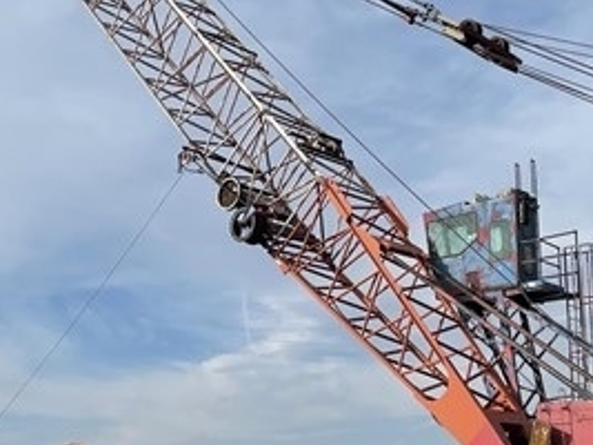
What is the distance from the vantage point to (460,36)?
21.3 metres

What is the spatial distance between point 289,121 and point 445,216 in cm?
413

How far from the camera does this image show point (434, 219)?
22.1 meters

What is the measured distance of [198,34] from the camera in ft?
79.9

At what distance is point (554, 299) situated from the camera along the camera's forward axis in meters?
20.4

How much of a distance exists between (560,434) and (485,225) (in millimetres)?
6723

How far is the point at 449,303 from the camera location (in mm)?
20066

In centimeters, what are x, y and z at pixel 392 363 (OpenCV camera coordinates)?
(185, 272, 2026)

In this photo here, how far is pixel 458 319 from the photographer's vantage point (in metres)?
19.8

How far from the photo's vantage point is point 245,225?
2278 cm

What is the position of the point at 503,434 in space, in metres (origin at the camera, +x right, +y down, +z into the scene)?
(3.47, 3.55, 17.49)

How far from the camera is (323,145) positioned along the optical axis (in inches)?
909

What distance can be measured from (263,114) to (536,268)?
22.8 feet

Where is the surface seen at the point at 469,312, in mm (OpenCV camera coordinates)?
(3290, 1706, 19828)

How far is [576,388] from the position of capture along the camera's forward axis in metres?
17.6
